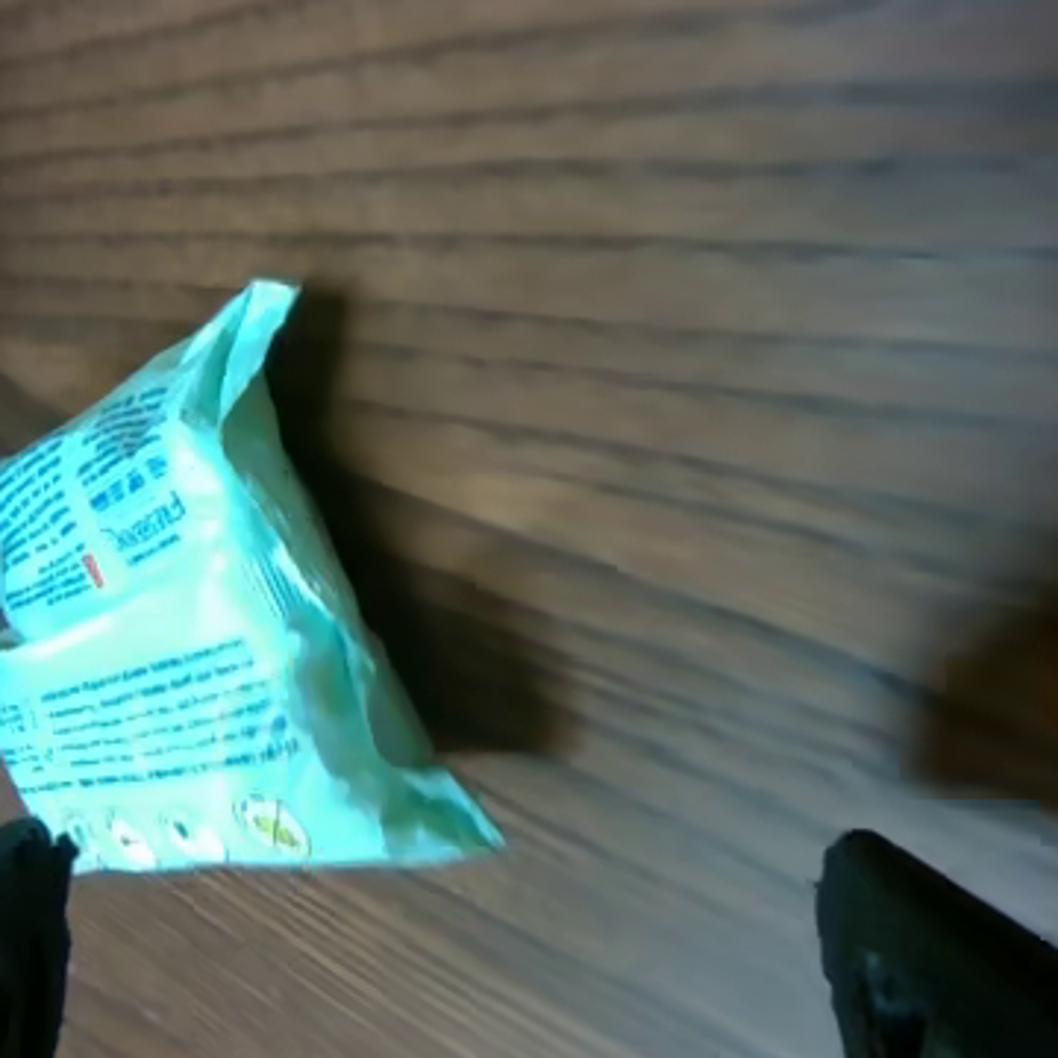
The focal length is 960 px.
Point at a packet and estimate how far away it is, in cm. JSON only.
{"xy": [198, 662], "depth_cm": 13.0}
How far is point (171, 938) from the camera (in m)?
0.211
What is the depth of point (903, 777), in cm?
10.5
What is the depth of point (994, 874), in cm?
10.2
